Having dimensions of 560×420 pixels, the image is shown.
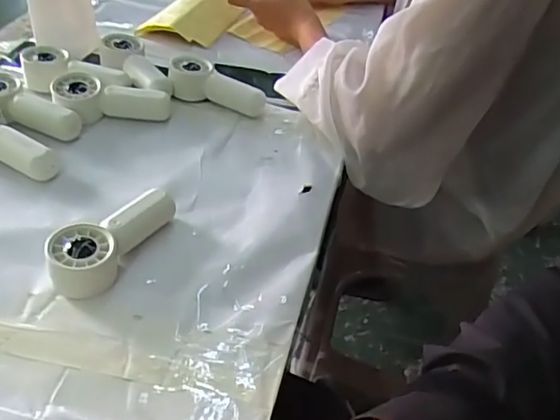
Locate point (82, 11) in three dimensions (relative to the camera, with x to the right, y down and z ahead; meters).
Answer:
(-0.223, -0.225, 0.648)

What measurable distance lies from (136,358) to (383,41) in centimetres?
34.5

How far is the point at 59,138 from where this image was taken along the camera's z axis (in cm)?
54.8

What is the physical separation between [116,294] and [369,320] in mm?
966

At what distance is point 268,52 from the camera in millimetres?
712

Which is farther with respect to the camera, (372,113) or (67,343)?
(372,113)

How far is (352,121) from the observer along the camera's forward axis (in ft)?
1.727

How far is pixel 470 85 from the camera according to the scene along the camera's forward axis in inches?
20.39

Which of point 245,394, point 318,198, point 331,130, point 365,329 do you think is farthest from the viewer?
point 365,329

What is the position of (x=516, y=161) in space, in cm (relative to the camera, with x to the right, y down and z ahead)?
(28.7, -5.9, 66.3)

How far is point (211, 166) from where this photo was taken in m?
0.539

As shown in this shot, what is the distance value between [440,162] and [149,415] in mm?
370

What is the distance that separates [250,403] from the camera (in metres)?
0.361

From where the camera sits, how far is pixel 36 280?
42.3 centimetres

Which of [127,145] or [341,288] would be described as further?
[341,288]

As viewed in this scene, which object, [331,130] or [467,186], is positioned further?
[467,186]

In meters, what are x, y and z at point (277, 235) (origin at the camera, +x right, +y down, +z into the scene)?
(-0.002, 0.021, 0.471)

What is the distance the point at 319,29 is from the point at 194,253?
40.2 centimetres

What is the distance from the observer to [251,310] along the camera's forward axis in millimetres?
414

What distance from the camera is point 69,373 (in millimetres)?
372

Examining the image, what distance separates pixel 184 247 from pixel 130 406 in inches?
5.47

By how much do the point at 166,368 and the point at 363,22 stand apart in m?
0.619

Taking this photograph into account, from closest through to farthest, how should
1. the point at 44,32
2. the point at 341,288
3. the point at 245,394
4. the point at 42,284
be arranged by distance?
the point at 245,394, the point at 42,284, the point at 44,32, the point at 341,288
